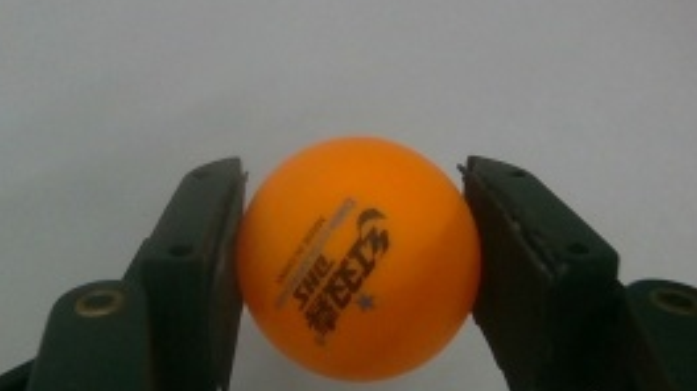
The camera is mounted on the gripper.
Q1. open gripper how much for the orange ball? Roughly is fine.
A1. 4cm

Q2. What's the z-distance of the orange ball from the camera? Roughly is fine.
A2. 8cm

